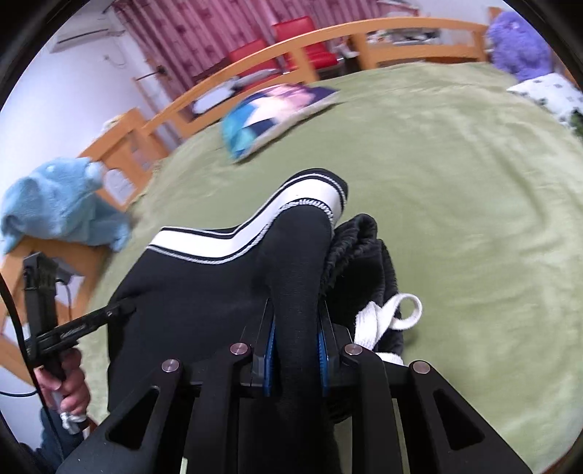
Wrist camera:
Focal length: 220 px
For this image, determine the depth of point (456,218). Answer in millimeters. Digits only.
232
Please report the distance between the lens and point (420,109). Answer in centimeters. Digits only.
41.0
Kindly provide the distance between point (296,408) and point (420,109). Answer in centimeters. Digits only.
60.8
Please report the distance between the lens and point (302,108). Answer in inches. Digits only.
20.7
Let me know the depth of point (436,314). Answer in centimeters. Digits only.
18.4
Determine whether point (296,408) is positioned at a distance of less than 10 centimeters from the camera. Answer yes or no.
yes
